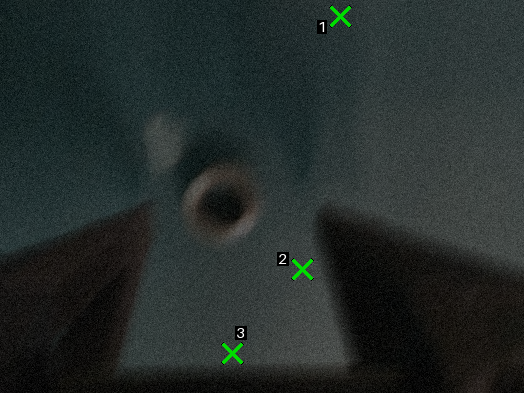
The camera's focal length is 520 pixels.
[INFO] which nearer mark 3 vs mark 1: mark 1
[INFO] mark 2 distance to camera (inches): 7.4
